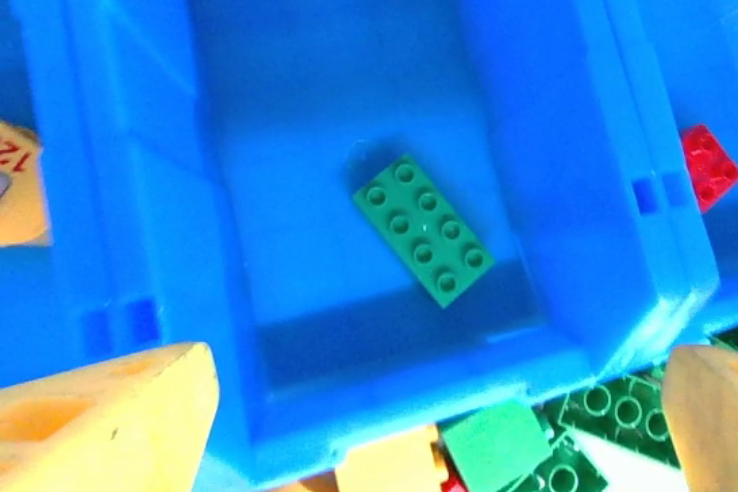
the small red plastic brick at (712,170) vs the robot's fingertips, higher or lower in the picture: higher
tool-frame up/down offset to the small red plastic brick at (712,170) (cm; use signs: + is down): 4.7
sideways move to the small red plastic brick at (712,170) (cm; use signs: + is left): -12.6
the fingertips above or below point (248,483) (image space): above
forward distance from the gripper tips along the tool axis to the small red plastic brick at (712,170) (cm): 14.8
